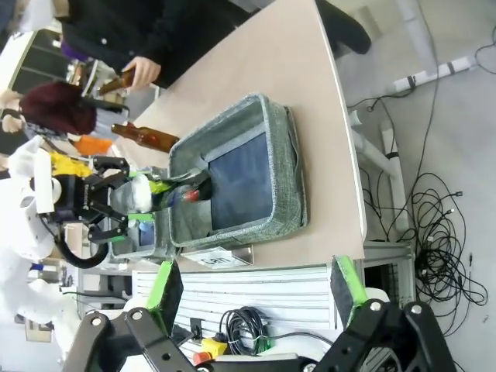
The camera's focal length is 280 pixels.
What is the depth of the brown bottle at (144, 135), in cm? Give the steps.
Physical span ≈ 5.0 cm
Edge pixels: (141, 145), (147, 127)
Apparent span = sqrt((147 - 141)^2 + (145 - 127)^2) = 19 px
Depth = focal length * physical span / apparent span = 280 * 5.0 / 19 = 73.7 cm
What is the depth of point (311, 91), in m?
0.471
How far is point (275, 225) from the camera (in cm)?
39.5
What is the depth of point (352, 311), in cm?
10.1
